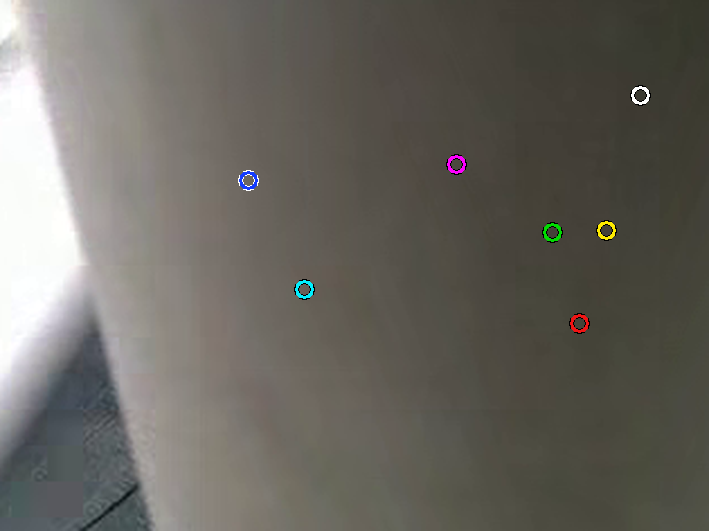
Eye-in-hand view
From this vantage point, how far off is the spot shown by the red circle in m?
0.042
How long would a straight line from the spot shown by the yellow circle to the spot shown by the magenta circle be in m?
0.007
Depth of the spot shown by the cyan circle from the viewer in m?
0.044
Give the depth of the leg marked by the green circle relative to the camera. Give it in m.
0.040
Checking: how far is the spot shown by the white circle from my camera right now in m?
0.037
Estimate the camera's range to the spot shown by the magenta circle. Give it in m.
0.039
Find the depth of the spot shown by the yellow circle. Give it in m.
0.040
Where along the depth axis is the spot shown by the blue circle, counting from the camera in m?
0.042
